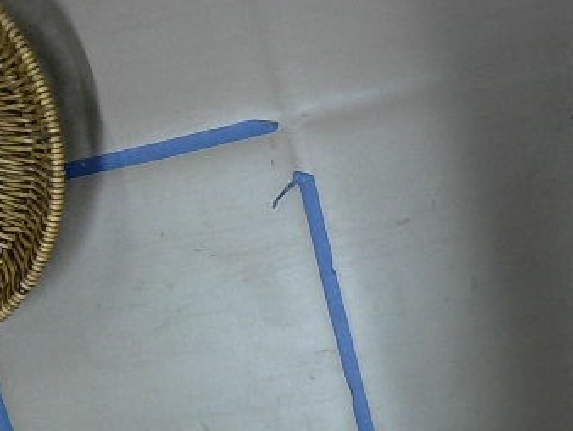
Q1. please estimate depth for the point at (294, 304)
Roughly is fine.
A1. Roughly 49 cm.

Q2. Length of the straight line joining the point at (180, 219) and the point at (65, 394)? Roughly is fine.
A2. My estimate is 14 cm.

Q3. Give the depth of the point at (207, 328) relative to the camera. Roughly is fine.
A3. Somewhere near 50 cm.

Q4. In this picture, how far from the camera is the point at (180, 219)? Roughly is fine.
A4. Roughly 49 cm.

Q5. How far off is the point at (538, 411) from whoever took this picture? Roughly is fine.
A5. About 47 cm.

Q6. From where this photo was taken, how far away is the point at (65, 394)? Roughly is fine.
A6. Its depth is about 53 cm.

